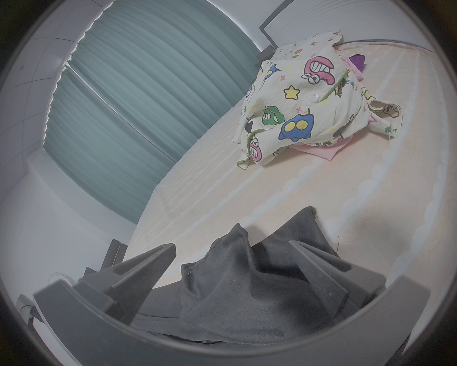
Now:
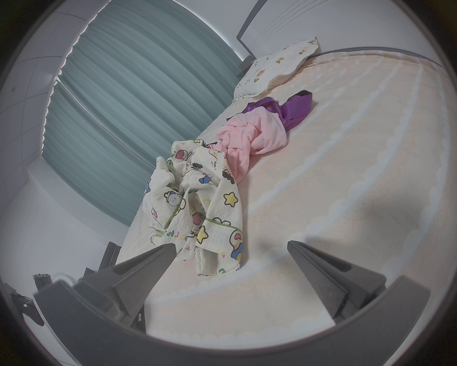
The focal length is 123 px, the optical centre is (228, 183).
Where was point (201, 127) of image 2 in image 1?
[220, 113]
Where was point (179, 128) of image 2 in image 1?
[197, 114]
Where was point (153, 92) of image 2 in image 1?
[172, 76]
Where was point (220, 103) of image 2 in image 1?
[240, 89]
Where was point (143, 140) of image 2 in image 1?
[158, 126]
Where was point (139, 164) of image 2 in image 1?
[151, 152]
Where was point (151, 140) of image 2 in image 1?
[167, 125]
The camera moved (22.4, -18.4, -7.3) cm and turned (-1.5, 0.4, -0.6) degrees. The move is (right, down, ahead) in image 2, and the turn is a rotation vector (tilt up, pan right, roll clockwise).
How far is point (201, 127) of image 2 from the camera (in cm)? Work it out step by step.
Match in image 1: (220, 113)
Lens distortion: too large to triangulate
Depth by eye ~ 136.8 cm
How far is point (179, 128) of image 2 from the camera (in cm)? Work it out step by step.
Match in image 1: (197, 114)
Lens distortion: too large to triangulate
Depth by eye ~ 132.8 cm
